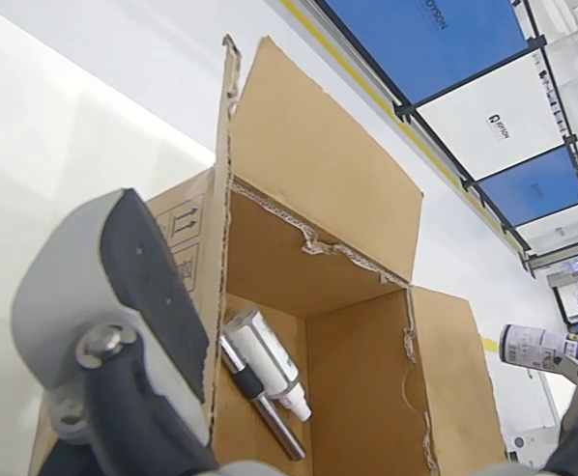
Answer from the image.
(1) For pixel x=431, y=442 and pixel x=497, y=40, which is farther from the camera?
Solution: pixel x=497, y=40
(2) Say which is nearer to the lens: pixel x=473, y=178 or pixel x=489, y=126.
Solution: pixel x=489, y=126
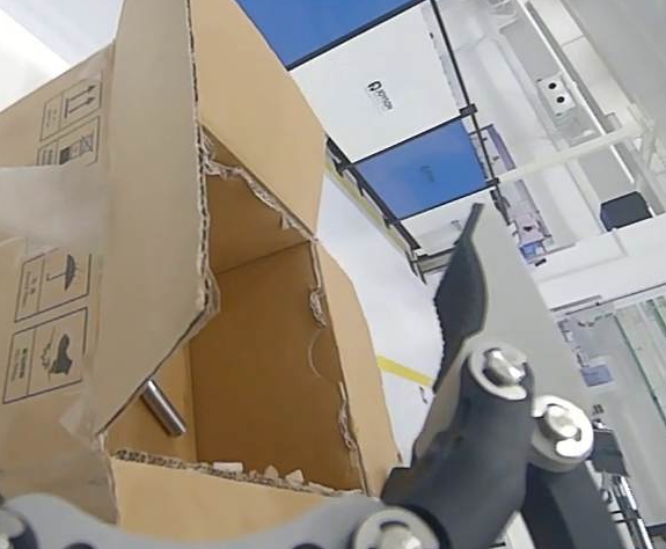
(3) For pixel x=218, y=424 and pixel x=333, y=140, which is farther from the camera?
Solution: pixel x=333, y=140
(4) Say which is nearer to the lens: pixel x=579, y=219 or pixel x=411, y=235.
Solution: pixel x=411, y=235
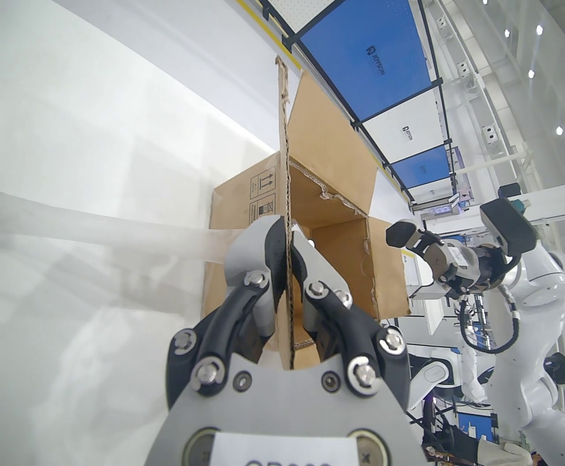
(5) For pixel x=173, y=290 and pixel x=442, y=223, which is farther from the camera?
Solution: pixel x=442, y=223
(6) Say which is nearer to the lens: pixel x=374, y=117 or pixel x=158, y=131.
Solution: pixel x=158, y=131
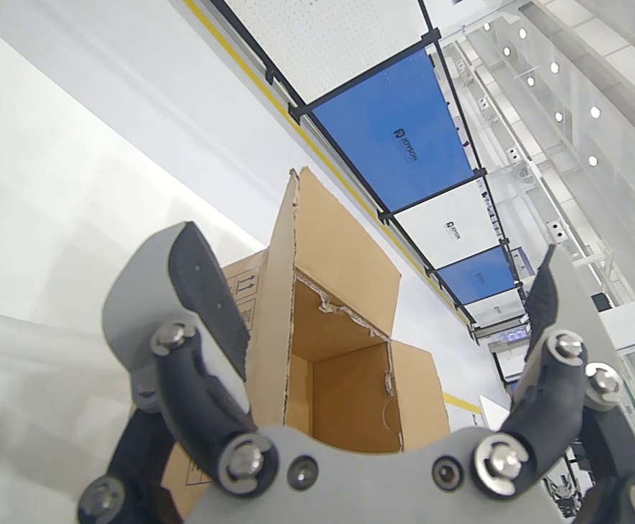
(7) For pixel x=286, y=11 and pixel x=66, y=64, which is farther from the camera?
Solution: pixel x=286, y=11
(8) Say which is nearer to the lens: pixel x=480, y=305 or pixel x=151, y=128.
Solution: pixel x=151, y=128
